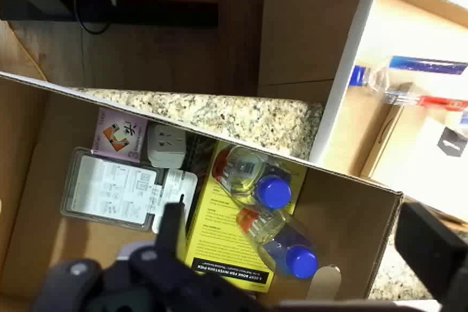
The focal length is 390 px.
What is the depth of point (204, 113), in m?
0.581
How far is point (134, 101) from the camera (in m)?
0.558
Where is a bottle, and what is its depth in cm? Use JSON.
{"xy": [444, 79], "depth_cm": 60.6}
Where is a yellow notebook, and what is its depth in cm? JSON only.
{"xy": [219, 253], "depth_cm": 57.9}
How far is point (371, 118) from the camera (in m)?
0.631
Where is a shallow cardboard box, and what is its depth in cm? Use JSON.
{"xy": [11, 167], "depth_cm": 44.0}
